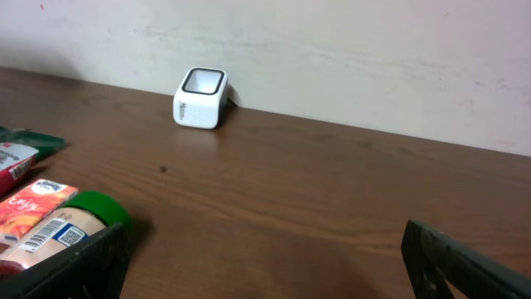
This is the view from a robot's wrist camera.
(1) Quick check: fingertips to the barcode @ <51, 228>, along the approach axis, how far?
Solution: approx. 9.2 centimetres
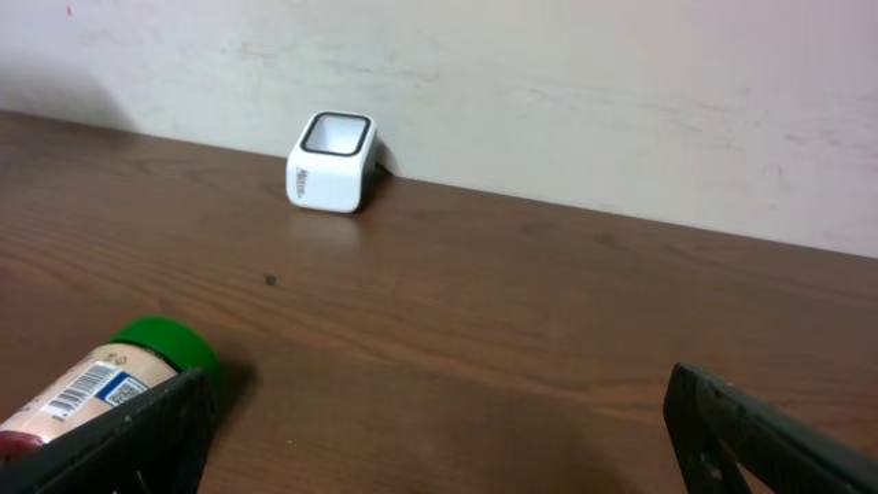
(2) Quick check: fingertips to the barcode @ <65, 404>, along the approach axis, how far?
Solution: approx. 7.7 centimetres
